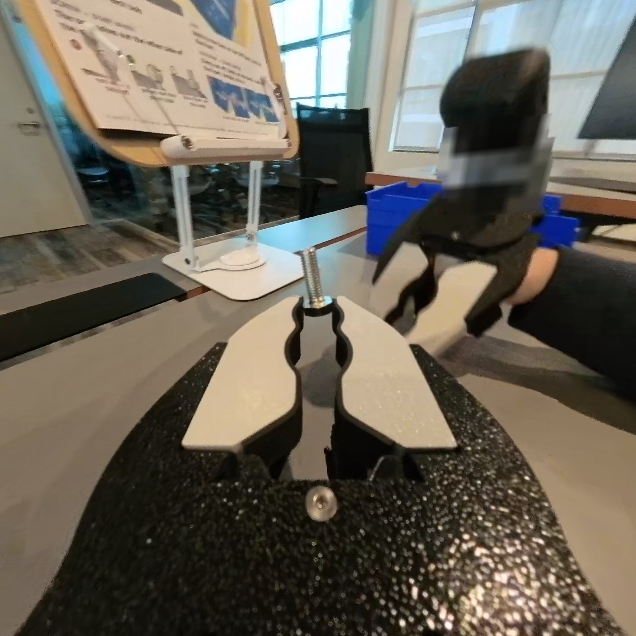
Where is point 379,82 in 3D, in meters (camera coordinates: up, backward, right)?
(3.148, -3.574, 0.828)

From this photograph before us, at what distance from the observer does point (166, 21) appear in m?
0.262

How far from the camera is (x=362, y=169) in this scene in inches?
59.91

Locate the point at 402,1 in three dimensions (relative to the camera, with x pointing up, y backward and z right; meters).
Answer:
(3.800, -3.200, 1.019)

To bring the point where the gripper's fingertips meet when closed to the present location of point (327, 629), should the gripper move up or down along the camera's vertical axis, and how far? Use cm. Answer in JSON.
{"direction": "down", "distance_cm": 5.2}

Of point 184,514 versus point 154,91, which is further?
point 154,91

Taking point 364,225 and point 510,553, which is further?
point 364,225

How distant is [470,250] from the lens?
0.179m

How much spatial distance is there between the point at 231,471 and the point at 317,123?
5.390 feet

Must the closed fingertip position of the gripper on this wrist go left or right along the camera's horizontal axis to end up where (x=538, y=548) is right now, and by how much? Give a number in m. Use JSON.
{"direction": "right", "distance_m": 0.039}

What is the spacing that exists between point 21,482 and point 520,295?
349 mm

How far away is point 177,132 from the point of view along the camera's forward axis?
0.271m

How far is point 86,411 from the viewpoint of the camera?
0.197m

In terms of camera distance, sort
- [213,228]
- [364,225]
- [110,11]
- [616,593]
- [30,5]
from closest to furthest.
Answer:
[616,593], [30,5], [110,11], [364,225], [213,228]

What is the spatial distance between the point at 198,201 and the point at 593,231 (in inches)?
133.99

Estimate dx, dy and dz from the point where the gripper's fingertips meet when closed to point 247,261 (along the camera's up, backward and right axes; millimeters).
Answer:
(80, -276, -111)

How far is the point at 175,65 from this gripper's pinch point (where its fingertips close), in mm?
313

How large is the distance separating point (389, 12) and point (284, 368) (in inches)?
194.06

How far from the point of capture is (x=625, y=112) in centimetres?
174.5

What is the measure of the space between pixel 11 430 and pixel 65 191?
373.9 cm

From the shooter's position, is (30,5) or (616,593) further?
(30,5)

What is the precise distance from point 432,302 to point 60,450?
258 mm

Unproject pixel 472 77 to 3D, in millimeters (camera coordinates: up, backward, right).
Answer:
(114, -126, 73)

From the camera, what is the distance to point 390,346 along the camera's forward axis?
0.094m

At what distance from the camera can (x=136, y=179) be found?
3209 mm

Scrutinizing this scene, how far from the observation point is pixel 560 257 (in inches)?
7.50

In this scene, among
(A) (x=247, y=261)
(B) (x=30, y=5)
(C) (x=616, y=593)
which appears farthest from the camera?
(A) (x=247, y=261)
